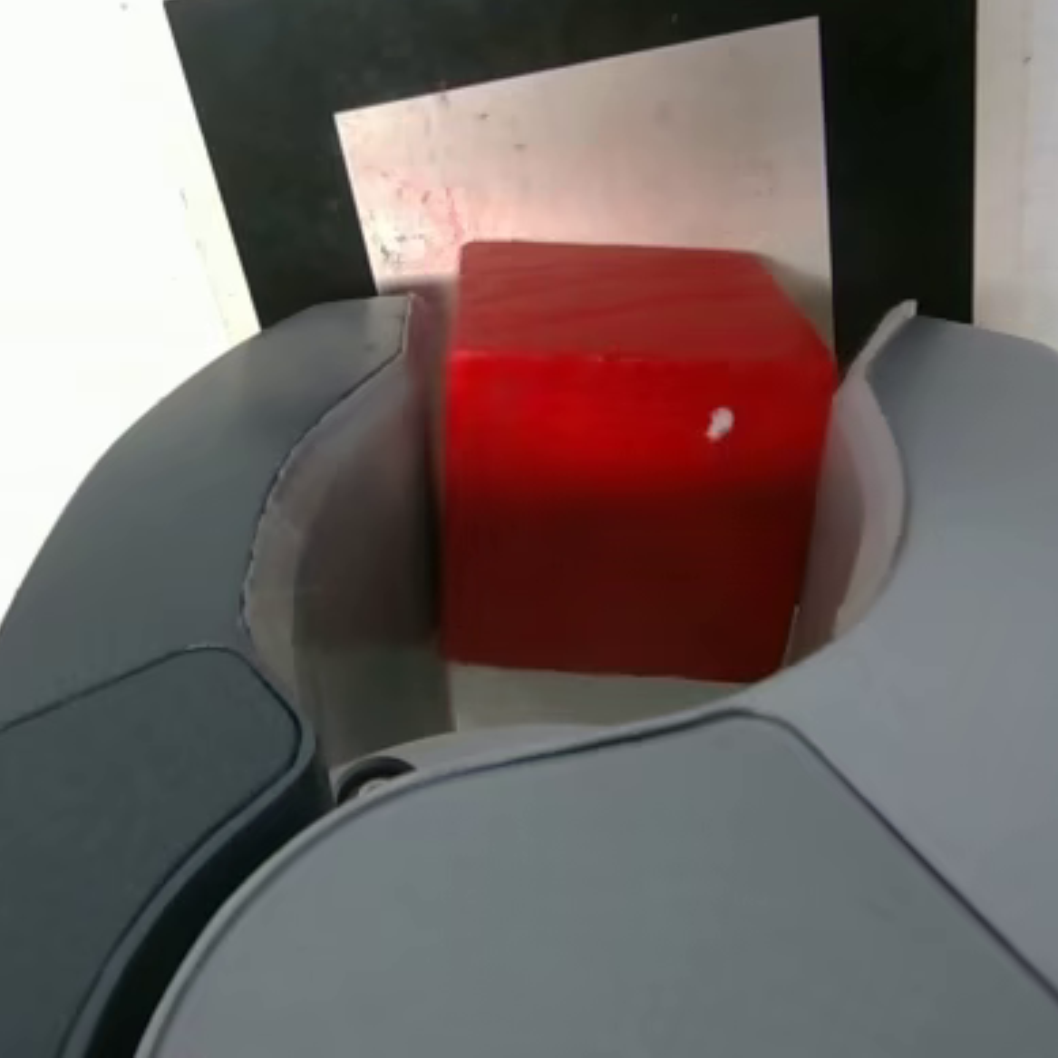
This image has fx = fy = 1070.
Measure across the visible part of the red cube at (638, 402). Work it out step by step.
True size ~ 5.4 cm
Edge pixels: (623, 673), (647, 249)
Size in pixels = sqrt((647 - 623)**2 + (673 - 249)**2) = 425 px
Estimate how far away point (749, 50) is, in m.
0.130
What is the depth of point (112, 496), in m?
0.092
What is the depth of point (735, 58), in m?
0.131
